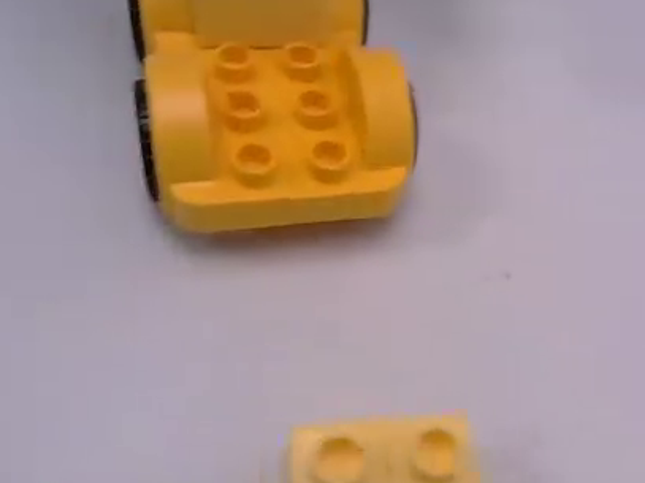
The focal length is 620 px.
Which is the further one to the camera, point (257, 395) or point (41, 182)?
point (41, 182)

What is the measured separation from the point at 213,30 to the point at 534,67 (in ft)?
0.354

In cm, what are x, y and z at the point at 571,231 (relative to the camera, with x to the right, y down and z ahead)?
(6.7, -0.3, 16.4)

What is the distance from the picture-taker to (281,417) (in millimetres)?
125

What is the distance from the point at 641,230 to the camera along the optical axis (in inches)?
6.57

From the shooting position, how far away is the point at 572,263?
15.7 centimetres

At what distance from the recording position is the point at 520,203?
0.168 m

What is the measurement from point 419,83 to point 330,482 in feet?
0.431

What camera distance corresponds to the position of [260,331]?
0.448 ft

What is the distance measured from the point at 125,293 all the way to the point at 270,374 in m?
0.037

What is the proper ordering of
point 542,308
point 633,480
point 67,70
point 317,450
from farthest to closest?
point 67,70 > point 542,308 > point 633,480 > point 317,450

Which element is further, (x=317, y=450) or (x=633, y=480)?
(x=633, y=480)

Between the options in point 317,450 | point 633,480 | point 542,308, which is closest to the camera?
point 317,450

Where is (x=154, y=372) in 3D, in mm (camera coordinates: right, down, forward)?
(-34, 27, 129)

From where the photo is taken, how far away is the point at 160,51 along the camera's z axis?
0.153 meters

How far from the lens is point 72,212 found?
150 mm

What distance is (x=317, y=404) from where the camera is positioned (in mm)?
128

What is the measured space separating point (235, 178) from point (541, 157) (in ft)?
0.309

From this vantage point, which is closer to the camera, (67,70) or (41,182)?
(41,182)

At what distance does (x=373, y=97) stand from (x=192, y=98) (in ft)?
0.125

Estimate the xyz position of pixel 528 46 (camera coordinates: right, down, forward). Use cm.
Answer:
(6.9, -6.5, 21.0)

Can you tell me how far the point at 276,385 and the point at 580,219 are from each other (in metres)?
0.096

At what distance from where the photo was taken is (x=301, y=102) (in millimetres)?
146
